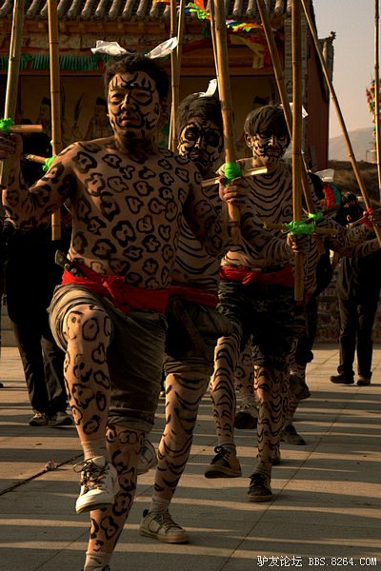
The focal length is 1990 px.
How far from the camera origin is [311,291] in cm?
1173

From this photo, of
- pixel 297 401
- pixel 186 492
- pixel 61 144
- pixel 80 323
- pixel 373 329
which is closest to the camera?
pixel 80 323

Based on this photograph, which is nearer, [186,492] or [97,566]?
[97,566]

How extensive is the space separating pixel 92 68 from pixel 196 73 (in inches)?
95.2

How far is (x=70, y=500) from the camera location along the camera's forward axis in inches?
341

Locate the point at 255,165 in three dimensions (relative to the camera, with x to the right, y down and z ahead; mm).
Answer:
(313, -578, 9546)

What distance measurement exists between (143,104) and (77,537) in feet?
5.80

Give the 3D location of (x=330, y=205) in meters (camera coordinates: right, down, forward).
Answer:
(1.12, -0.64, 15.90)

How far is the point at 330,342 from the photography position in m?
26.4

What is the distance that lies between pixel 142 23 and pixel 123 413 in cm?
2102

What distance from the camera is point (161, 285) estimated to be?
6.66m

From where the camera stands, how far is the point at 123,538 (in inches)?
297

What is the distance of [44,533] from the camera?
24.9ft

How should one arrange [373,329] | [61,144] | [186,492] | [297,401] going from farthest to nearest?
[373,329]
[297,401]
[186,492]
[61,144]

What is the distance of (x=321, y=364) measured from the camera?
2157cm

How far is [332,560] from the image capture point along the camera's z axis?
23.0 feet

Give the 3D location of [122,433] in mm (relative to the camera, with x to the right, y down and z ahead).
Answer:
(-219, 476, 6398)

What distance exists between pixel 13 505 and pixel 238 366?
174 inches

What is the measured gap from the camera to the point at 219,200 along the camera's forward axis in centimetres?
857

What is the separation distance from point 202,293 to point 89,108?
918 inches

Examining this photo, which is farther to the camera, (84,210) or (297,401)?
(297,401)

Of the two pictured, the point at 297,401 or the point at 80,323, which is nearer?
the point at 80,323

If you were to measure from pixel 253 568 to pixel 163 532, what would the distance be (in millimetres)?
766
